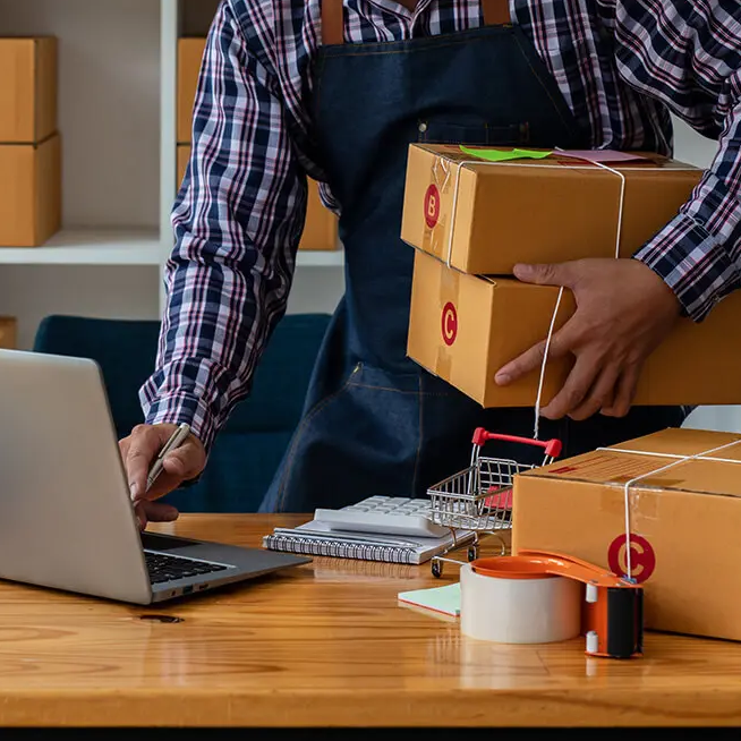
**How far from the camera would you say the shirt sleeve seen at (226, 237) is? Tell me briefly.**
About 8.0 feet.

